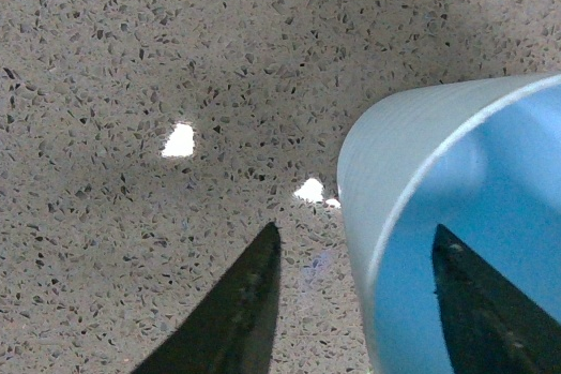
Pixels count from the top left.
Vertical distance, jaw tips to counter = 5.2 cm
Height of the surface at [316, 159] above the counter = 0.0 cm
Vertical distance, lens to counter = 14.4 cm
